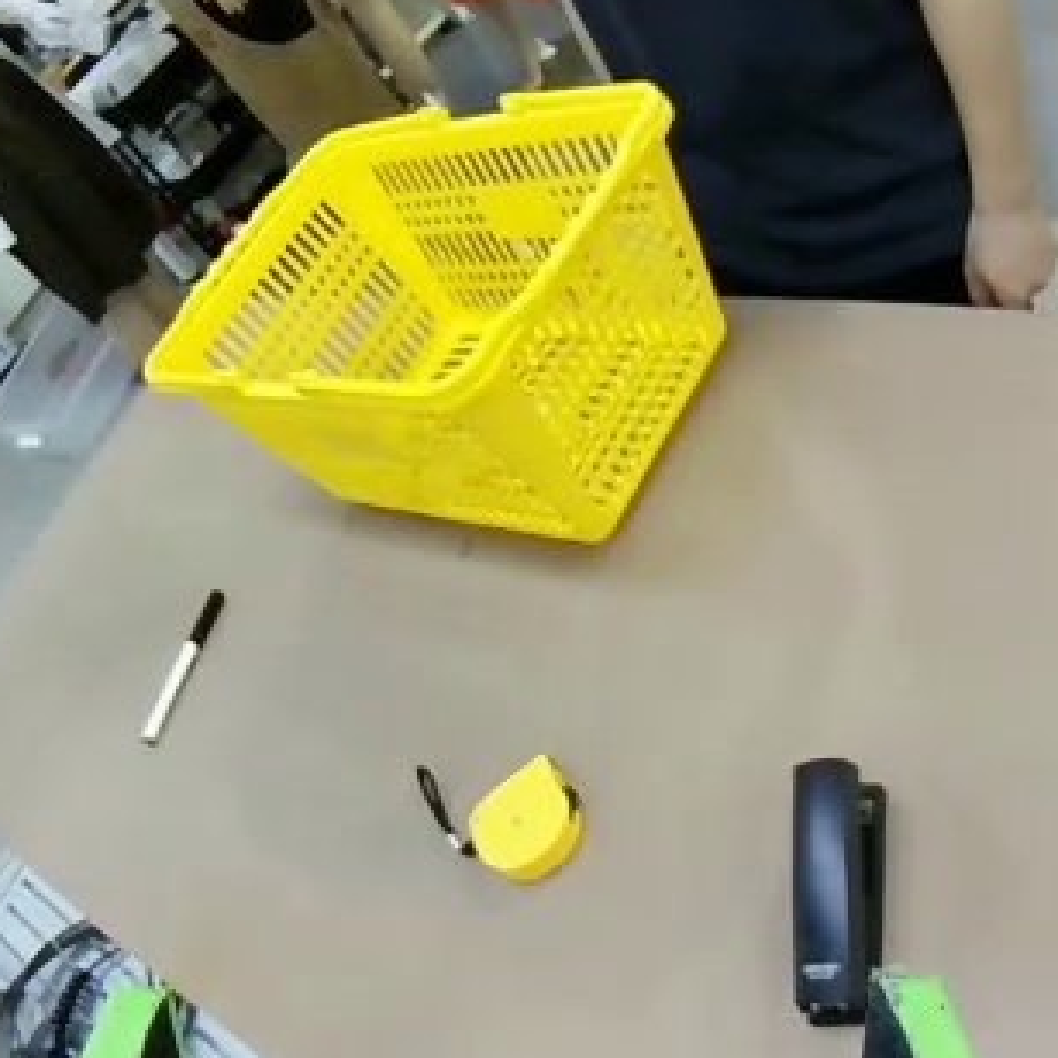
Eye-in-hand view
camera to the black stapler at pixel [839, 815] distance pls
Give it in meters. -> 0.537
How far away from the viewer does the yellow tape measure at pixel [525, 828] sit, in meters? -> 0.666
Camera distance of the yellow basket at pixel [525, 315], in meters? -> 0.640
